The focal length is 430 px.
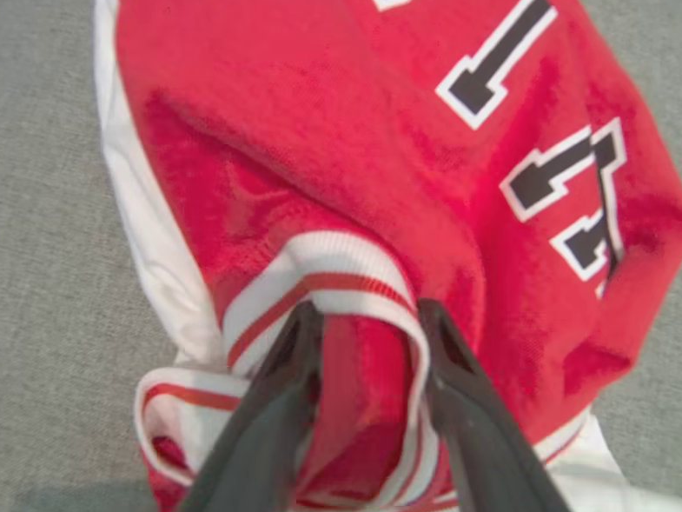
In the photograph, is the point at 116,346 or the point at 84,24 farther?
the point at 84,24

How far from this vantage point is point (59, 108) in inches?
5.98

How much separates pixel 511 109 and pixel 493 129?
11mm

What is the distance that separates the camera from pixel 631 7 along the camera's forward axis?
175 millimetres

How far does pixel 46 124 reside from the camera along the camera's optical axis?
15.1 centimetres

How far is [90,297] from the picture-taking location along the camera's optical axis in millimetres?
139

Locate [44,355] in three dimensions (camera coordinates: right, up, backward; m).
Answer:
(-0.090, -0.030, -0.136)

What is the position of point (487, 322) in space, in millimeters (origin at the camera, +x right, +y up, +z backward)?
(47, -22, -135)

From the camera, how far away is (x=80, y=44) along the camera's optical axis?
0.511ft

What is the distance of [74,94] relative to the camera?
152mm

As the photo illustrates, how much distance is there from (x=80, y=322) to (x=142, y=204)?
41 mm

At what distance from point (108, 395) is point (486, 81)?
0.534 ft

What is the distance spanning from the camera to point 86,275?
0.461 ft

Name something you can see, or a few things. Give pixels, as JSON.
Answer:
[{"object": "garment", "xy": [363, 123]}]

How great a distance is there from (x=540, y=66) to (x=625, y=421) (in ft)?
0.424

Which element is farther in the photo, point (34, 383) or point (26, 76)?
point (26, 76)

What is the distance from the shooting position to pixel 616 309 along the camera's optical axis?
0.462 ft
